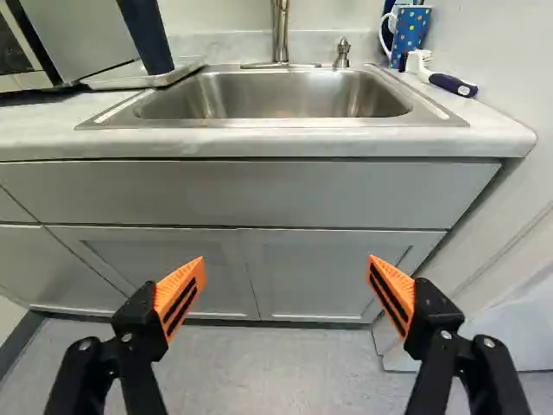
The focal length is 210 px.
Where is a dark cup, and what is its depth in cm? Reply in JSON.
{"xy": [145, 35], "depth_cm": 46.9}
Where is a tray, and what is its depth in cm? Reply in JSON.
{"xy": [130, 80], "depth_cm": 48.9}
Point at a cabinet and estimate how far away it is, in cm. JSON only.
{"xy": [232, 194], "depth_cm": 37.9}
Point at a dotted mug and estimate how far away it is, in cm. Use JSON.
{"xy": [412, 33], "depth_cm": 55.1}
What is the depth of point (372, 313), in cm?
77.6
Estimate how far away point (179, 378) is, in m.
0.80
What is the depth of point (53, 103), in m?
0.44
